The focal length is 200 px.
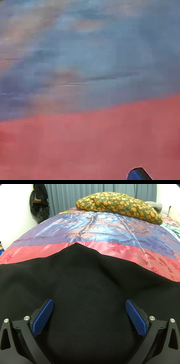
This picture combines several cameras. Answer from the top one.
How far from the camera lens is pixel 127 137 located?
0.885 feet

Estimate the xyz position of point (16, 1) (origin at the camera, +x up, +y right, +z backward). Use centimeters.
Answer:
(38.9, -29.0, -75.6)

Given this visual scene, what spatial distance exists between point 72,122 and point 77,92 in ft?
0.193

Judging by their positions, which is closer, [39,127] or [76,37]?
[39,127]

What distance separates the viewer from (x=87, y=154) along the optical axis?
0.885ft

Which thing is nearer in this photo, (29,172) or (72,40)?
(29,172)

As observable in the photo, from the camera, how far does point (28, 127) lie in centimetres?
32.8

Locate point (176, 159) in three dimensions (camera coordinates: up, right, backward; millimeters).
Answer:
(-82, 114, -226)

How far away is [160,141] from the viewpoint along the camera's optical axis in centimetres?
25.0

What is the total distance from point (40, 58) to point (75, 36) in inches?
3.79

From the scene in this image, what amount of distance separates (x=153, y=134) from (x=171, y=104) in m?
0.055

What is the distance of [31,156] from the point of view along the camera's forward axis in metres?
0.290

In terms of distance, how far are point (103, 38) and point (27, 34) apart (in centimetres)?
23.7

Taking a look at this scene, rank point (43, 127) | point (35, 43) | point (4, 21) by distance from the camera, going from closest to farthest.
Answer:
point (43, 127)
point (35, 43)
point (4, 21)

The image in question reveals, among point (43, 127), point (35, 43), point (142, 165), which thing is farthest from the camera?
point (35, 43)

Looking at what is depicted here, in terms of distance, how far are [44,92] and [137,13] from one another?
0.286 meters

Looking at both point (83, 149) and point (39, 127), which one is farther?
point (39, 127)

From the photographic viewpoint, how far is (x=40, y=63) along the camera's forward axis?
16.95 inches

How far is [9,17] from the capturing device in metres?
0.663

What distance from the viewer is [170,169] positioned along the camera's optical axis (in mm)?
221

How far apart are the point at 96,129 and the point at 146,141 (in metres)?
0.076

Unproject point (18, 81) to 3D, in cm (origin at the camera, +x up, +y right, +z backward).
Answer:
(2.1, -15.4, -41.7)

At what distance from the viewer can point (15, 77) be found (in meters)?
0.428
